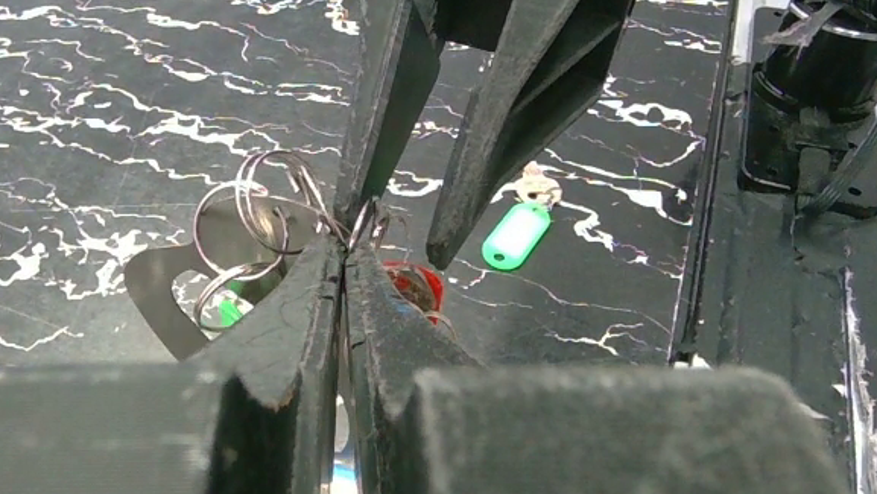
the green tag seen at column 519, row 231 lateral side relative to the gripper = right
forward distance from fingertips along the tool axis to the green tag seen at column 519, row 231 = 11.7 cm
